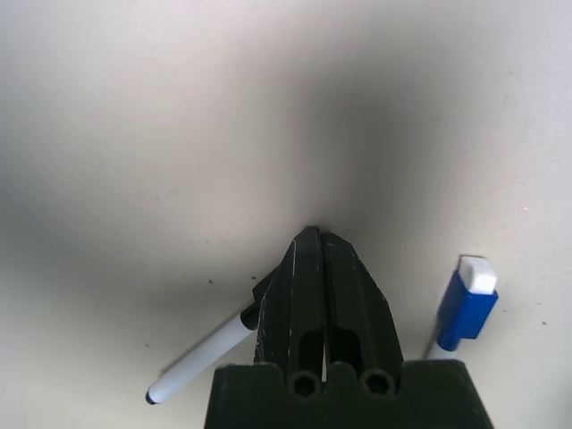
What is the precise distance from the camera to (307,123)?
9.3 cm

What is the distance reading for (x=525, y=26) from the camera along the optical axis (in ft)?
0.260

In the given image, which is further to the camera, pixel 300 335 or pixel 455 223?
pixel 455 223

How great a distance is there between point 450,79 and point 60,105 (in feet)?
0.334

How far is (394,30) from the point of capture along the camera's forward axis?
81 millimetres

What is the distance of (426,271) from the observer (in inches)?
4.55

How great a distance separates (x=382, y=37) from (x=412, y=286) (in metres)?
0.078

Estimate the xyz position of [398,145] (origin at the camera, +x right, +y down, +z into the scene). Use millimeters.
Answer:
(31, -18, 95)

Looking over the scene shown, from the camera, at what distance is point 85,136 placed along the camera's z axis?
99 mm

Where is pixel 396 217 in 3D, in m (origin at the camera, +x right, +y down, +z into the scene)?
(0.034, 0.001, 0.106)

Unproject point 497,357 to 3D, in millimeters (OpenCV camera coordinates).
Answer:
(82, 55, 133)

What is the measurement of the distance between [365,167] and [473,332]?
0.239ft

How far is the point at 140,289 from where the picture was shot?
0.128 meters

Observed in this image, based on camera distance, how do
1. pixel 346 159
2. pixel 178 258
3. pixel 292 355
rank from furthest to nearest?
pixel 178 258
pixel 346 159
pixel 292 355

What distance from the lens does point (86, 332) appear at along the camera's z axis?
0.143 meters

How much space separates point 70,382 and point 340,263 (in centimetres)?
14.6

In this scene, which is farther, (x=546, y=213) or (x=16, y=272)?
(x=16, y=272)

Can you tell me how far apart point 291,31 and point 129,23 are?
0.128 feet

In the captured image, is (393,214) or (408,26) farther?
(393,214)

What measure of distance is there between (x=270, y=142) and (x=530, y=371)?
0.134m

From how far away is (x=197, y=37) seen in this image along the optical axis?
0.084 meters

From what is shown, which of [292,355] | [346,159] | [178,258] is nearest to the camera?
[292,355]

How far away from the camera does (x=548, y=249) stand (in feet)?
0.354
